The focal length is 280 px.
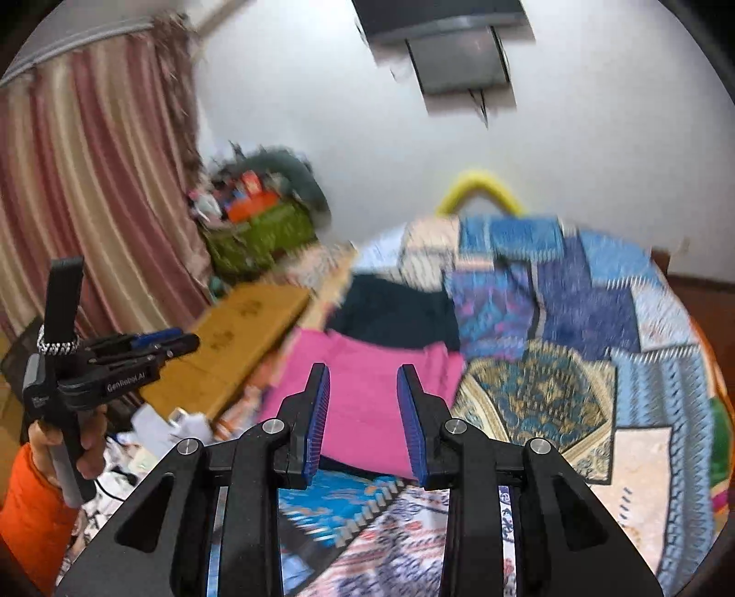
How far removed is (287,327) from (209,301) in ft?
3.75

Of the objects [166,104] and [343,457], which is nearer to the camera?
[343,457]

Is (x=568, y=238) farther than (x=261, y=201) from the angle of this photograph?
No

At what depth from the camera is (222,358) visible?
64.0 centimetres

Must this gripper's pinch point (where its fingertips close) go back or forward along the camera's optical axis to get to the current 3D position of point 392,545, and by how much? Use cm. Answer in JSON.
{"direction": "forward", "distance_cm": 4.9}

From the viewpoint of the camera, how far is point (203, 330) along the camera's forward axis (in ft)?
2.53

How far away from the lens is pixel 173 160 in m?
1.38

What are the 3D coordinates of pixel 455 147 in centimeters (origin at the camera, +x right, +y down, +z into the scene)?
(44.7, -72.7, 111.5)

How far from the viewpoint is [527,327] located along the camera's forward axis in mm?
400

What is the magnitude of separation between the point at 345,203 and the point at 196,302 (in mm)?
1065

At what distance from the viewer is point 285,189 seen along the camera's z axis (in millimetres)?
1447

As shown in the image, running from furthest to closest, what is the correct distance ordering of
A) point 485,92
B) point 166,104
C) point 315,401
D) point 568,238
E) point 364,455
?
point 166,104
point 485,92
point 568,238
point 364,455
point 315,401

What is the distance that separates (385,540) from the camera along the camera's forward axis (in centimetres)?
18.5

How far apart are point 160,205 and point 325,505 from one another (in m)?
1.80

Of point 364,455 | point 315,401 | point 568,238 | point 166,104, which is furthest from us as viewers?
point 166,104

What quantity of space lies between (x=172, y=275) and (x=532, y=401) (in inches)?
68.31

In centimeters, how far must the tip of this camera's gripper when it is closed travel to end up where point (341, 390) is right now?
24.2

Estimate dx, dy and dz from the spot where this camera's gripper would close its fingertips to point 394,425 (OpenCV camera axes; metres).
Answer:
(0.038, 0.094, 0.159)

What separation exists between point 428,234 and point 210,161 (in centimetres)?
163.1

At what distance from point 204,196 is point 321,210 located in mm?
786

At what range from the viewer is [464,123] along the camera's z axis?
102.2 centimetres

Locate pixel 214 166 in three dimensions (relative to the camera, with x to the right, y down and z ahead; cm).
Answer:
(-94.1, -90.1, 151.8)

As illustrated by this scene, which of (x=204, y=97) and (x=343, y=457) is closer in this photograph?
(x=343, y=457)

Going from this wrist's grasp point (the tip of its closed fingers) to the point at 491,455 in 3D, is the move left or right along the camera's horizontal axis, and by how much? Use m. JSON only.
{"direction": "right", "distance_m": 0.034}

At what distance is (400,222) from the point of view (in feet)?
4.92

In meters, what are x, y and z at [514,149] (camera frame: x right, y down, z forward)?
(0.693, -0.697, 0.992)

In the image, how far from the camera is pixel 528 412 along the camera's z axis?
267 millimetres
